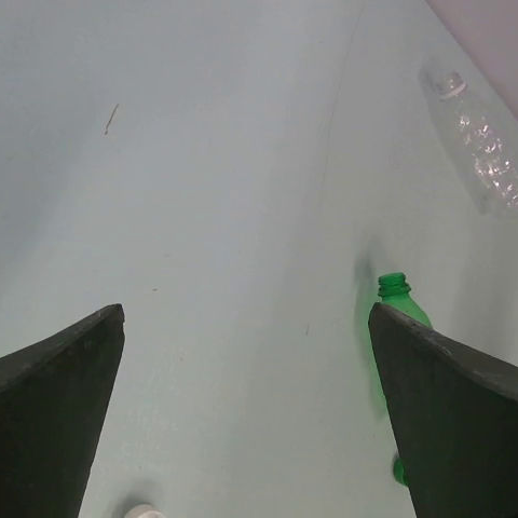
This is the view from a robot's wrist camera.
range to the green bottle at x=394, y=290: 40.8 cm
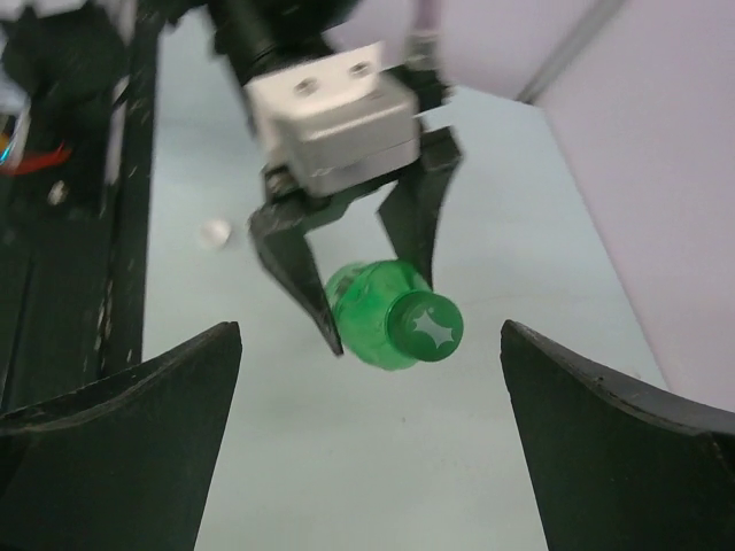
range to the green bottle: 20.0 cm
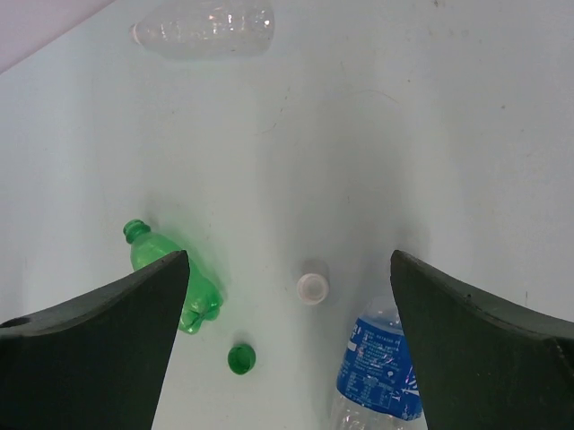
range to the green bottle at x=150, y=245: 40.3 cm
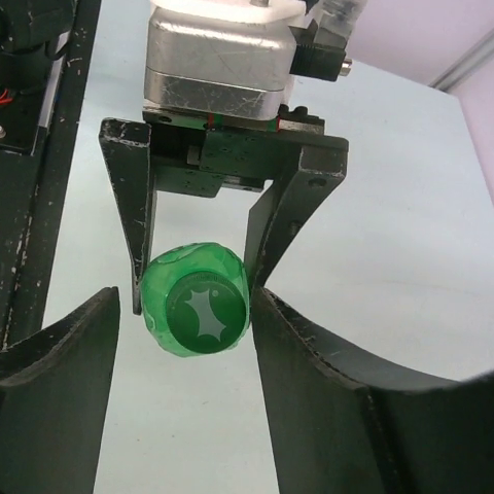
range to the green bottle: 14.9 cm
